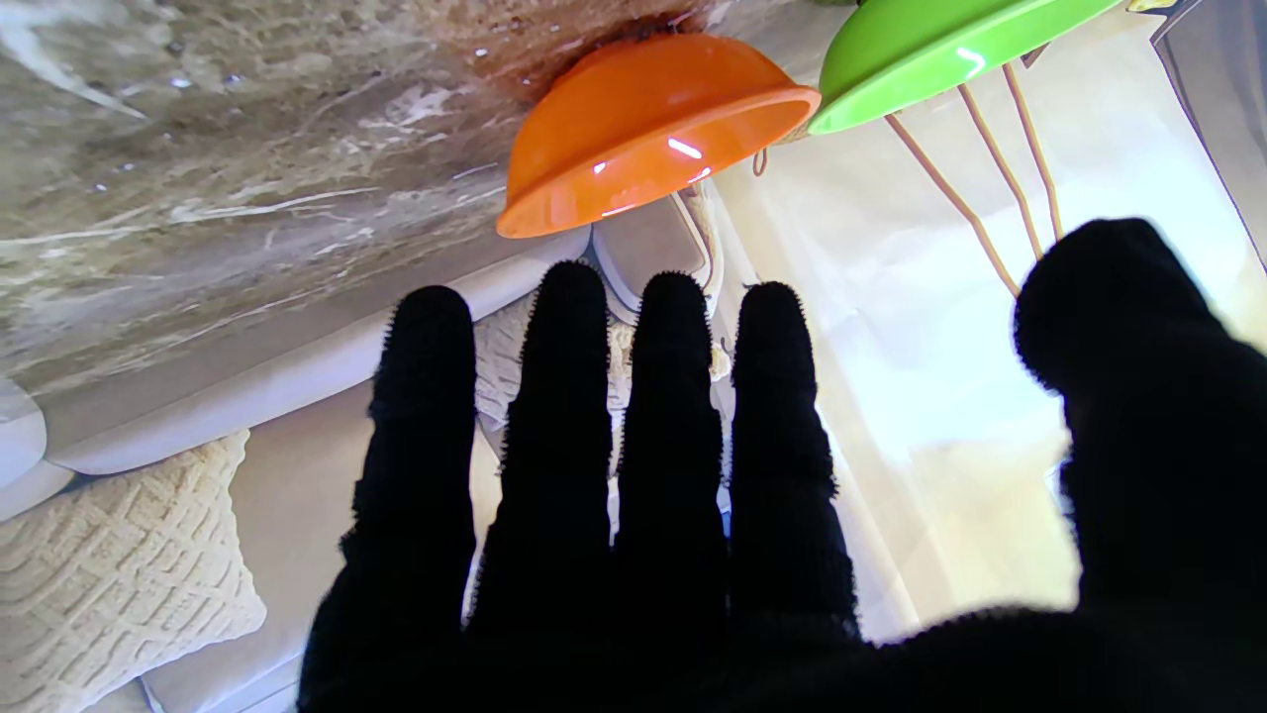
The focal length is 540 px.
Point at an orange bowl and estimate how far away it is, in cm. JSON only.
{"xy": [670, 105], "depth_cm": 17.6}
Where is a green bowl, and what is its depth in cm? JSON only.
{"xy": [913, 46], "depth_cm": 21.2}
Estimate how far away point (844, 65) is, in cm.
24.2
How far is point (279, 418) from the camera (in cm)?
50.0
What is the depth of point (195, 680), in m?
0.443
